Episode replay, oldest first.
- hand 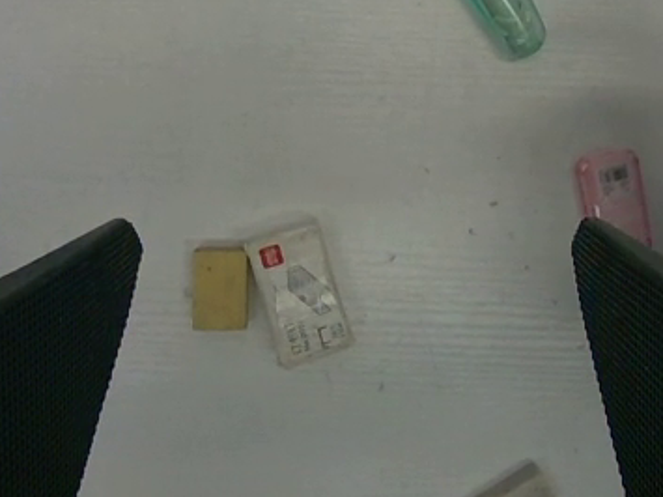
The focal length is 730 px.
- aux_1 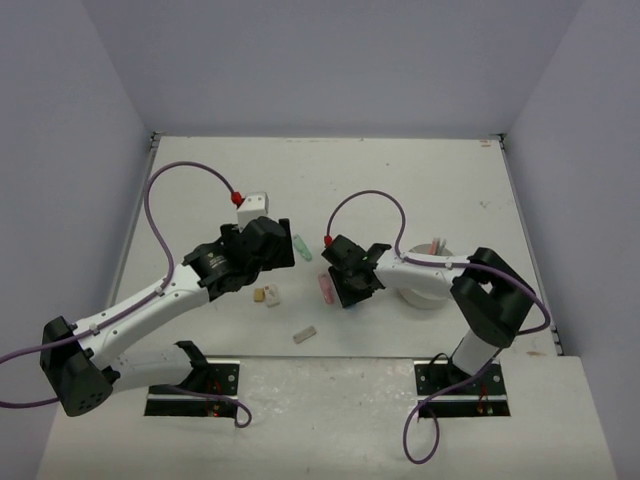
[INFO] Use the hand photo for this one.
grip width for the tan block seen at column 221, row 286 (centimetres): 2
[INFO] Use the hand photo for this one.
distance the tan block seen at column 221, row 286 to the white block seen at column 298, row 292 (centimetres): 3
